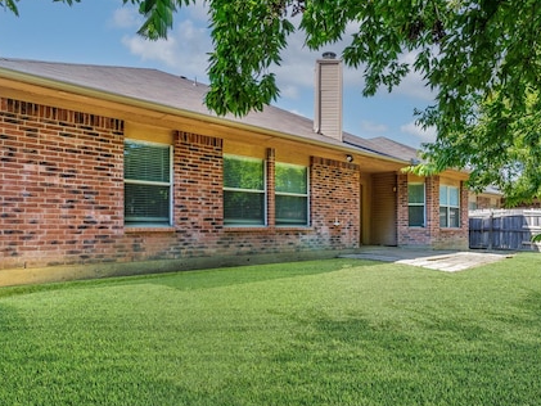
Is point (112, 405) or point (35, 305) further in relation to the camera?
point (35, 305)

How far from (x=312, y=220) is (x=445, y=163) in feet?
14.7

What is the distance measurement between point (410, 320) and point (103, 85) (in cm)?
624

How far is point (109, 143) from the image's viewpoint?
6492 mm

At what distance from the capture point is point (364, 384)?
217 centimetres

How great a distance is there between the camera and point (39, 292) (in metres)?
5.03

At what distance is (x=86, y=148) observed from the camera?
6.29 metres

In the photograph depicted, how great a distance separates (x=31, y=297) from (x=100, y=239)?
5.59 feet

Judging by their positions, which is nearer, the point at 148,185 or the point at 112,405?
the point at 112,405

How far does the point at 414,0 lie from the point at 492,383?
3.34m

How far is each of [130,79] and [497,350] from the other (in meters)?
8.42

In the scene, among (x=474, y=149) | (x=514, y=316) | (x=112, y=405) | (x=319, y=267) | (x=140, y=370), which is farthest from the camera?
(x=319, y=267)

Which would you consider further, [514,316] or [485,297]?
[485,297]

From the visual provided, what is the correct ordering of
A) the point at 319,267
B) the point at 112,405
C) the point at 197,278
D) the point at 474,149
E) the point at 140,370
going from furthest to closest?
the point at 319,267 > the point at 197,278 > the point at 474,149 > the point at 140,370 > the point at 112,405

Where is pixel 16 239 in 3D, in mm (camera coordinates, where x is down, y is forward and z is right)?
(547, 5599, -3654)

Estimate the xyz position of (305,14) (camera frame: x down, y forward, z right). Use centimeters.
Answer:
(-176, 362, 34)

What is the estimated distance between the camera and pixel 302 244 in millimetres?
9034

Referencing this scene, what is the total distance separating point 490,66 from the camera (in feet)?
10.3

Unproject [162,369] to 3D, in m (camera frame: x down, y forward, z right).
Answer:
(1.11, 2.46, -0.71)

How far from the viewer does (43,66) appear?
6981 millimetres

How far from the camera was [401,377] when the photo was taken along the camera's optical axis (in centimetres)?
227

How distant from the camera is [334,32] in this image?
143 inches

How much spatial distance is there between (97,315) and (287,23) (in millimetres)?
3355
